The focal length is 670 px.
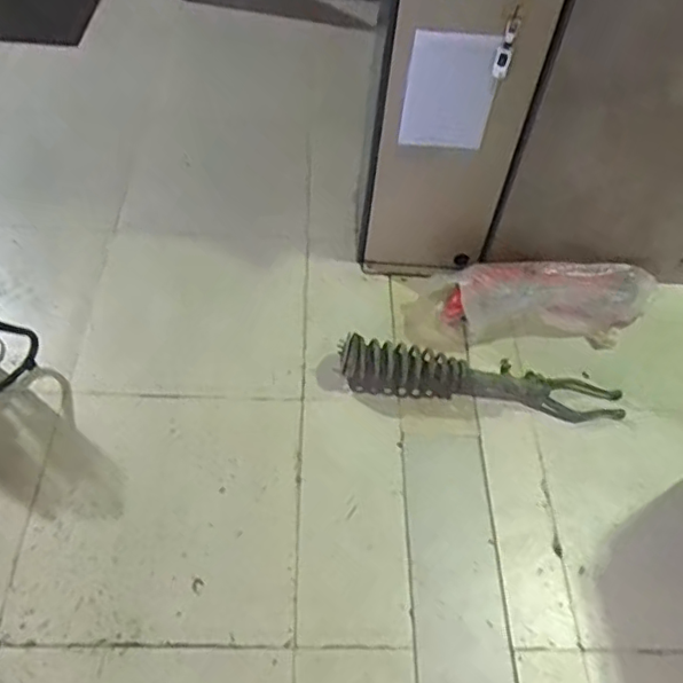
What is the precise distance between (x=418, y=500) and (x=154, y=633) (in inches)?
24.60

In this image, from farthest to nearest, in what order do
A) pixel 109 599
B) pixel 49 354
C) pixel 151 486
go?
pixel 49 354 > pixel 151 486 > pixel 109 599

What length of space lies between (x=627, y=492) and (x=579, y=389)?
0.918 ft

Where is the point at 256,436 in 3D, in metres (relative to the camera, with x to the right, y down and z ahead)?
(-0.209, 0.231, 1.631)

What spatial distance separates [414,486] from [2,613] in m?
0.90

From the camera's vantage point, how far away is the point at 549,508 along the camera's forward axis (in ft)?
4.99

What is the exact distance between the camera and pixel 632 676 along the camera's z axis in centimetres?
131.3

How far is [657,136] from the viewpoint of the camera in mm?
1614

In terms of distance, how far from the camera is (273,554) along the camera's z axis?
142.8cm

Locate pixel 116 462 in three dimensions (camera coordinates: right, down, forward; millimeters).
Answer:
(-524, 281, 1555)

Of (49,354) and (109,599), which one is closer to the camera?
(109,599)

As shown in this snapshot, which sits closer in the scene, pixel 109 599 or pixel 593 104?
pixel 109 599

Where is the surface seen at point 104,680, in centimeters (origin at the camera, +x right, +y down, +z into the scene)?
(-45.2, 64.7, 127.9)

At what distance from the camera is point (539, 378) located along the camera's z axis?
1711 mm

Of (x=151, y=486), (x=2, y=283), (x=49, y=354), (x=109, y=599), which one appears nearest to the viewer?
(x=109, y=599)

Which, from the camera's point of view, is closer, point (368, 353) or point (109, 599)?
point (109, 599)

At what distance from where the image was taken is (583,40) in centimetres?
140.1

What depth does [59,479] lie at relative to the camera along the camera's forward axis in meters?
1.55

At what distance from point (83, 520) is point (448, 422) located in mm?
871

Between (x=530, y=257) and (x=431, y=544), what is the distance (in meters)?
0.86

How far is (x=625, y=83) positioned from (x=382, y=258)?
75.2cm

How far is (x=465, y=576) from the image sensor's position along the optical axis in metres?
1.42

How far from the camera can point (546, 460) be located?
1.60 meters
